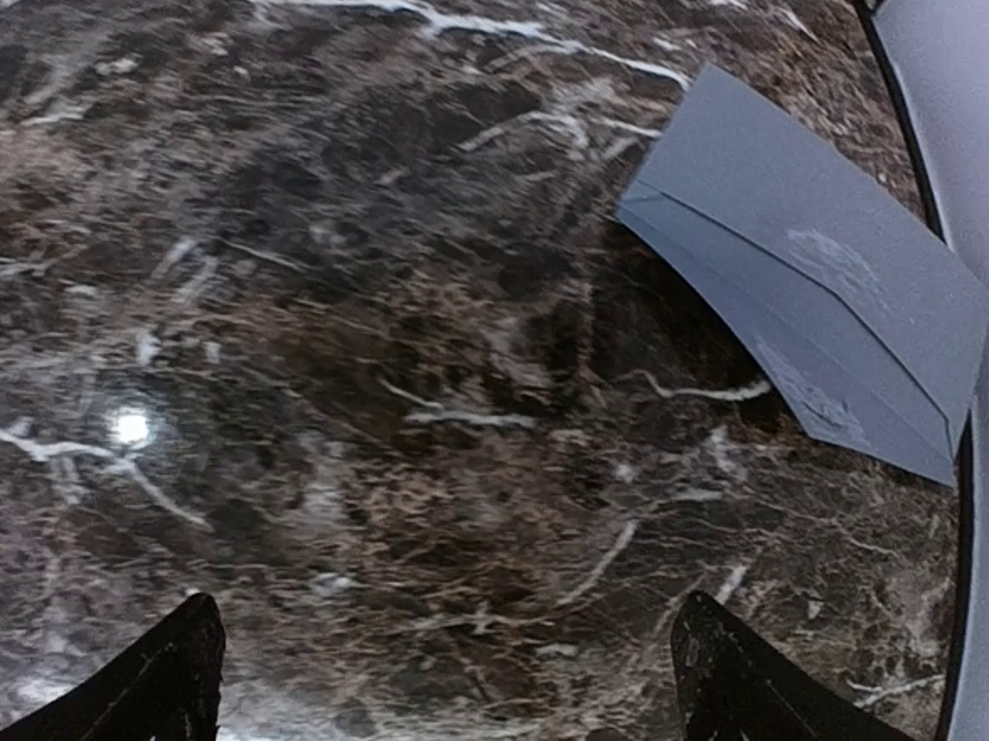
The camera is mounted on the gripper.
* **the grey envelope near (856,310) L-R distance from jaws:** 0.194 meters to the right
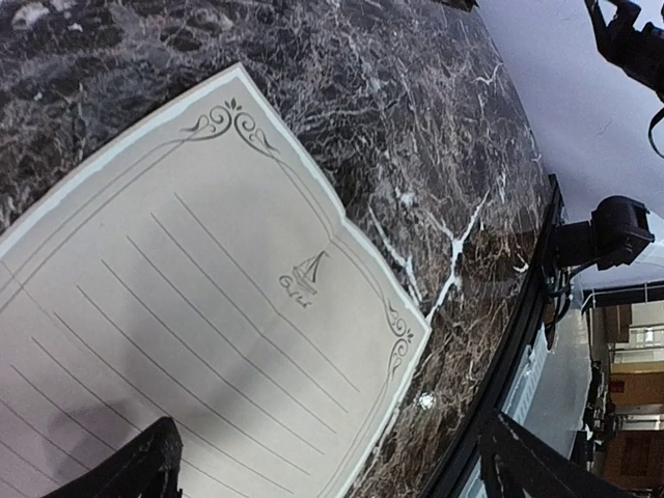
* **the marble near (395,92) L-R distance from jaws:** 0.048 meters to the right
